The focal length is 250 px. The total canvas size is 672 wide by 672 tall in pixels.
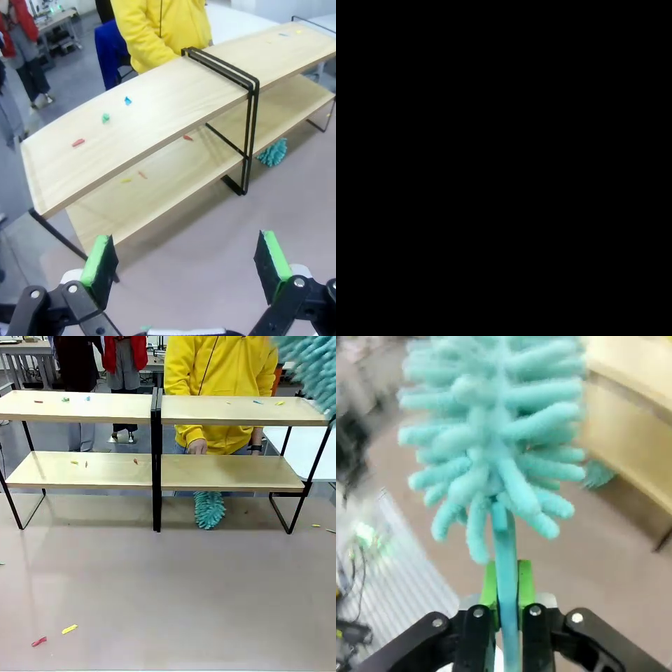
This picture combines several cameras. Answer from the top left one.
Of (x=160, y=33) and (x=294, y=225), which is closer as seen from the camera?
(x=294, y=225)

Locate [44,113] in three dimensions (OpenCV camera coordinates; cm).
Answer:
(-134.7, -58.9, 250.1)

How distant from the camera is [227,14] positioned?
159.0 cm

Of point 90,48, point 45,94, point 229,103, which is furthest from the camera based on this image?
point 90,48

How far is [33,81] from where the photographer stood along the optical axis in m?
2.335

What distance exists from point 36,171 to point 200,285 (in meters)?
0.433

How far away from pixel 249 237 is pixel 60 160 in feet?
1.560

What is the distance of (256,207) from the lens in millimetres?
648

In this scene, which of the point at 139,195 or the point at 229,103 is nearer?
the point at 229,103

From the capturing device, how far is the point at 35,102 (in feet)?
8.284

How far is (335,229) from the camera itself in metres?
0.560

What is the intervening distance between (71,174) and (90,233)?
0.189 m

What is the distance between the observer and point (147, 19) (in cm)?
69.2

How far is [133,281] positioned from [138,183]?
24.6 cm

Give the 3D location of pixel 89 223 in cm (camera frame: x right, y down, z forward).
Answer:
(-16.8, 11.9, 52.0)

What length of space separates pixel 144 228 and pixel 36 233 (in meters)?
1.473

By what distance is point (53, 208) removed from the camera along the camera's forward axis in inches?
13.24

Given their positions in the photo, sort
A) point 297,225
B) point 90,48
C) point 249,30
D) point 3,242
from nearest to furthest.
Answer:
point 297,225 < point 249,30 < point 3,242 < point 90,48

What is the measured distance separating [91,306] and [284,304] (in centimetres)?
7.2

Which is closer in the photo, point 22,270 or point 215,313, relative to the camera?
point 215,313

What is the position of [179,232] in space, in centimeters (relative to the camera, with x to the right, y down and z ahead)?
(2.9, 16.8, 64.3)

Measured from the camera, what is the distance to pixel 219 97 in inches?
16.55

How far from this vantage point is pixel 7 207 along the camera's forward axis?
181.6 cm
